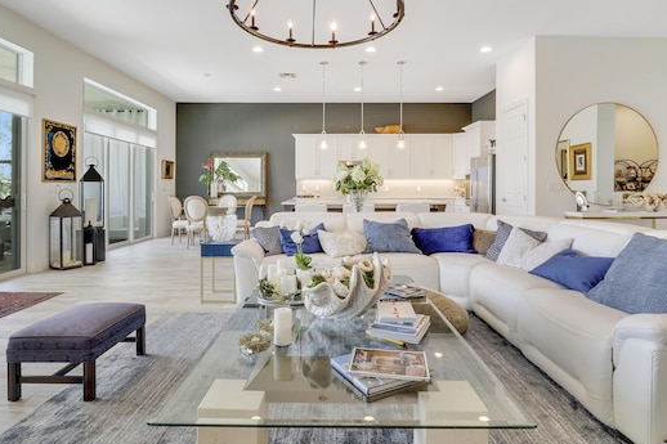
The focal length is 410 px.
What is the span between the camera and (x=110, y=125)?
6971 millimetres

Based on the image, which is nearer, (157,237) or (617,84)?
(617,84)

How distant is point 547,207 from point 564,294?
327 centimetres

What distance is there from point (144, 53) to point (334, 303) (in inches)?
228

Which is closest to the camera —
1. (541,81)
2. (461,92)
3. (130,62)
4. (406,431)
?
(406,431)

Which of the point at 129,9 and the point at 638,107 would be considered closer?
the point at 129,9

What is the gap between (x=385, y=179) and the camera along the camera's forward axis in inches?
365

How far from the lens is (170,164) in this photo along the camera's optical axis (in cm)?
932

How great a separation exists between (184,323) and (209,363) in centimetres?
195

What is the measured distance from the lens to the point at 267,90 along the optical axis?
8.28 meters

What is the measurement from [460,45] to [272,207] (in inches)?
217

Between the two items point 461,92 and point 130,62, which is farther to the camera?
point 461,92

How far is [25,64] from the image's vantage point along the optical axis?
501 cm

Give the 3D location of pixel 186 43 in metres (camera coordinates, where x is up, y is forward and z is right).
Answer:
(2.51, 5.54, -2.06)

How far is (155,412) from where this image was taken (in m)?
2.08

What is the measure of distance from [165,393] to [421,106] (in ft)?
28.1

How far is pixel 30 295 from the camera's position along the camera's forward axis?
416 centimetres

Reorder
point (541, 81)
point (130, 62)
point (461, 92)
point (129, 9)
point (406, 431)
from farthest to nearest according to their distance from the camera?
point (461, 92)
point (130, 62)
point (541, 81)
point (129, 9)
point (406, 431)

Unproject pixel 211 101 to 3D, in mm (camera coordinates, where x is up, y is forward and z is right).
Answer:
(2834, 9341, -2847)

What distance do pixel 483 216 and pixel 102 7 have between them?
193 inches

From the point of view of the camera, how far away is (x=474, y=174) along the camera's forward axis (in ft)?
24.1

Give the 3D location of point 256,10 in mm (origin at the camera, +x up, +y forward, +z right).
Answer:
(2424, 4552, -881)

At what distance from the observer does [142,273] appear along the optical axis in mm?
5370
